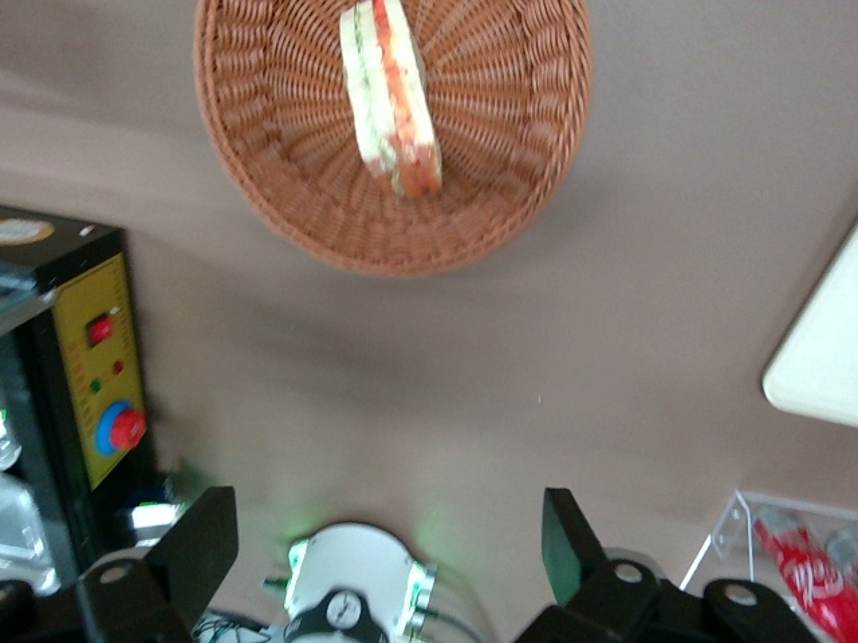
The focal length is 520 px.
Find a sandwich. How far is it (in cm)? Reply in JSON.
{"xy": [397, 146], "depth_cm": 33.3}
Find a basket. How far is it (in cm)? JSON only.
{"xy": [507, 60], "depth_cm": 40.5}
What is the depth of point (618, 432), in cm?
56.6
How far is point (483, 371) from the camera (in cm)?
54.7
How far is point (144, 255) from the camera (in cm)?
51.8
